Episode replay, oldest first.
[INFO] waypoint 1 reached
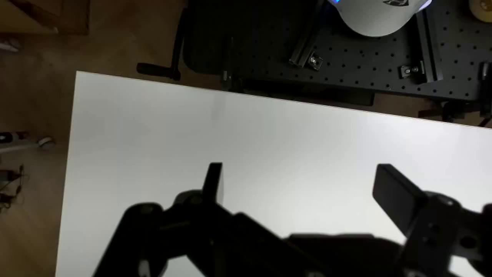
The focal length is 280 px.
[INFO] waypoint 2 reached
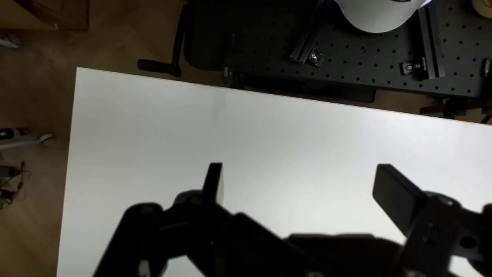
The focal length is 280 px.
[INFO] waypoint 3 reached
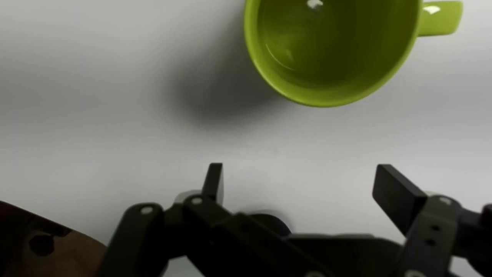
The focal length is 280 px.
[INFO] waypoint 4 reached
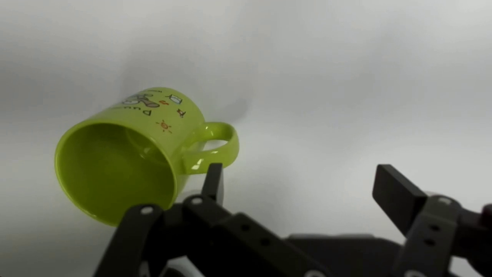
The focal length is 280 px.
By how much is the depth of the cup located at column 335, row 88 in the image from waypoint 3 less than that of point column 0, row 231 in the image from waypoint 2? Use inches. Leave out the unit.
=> 56.3
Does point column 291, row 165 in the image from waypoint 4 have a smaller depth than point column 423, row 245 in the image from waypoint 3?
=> no
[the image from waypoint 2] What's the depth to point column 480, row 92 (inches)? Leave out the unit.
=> 22.0
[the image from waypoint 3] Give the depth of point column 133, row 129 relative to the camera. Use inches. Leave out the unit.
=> 10.7
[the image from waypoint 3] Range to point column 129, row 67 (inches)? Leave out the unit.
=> 9.9
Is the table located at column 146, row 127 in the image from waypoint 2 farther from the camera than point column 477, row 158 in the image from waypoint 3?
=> yes
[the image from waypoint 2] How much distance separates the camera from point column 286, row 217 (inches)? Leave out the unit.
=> 24.5
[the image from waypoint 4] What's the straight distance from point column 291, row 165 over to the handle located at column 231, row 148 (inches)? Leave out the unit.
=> 3.9
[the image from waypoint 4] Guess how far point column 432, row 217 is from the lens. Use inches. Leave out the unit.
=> 3.8
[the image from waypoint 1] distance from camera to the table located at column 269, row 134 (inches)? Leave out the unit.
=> 24.1
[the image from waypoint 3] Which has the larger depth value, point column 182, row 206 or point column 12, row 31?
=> point column 12, row 31
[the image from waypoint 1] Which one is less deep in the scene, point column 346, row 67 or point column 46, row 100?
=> point column 346, row 67
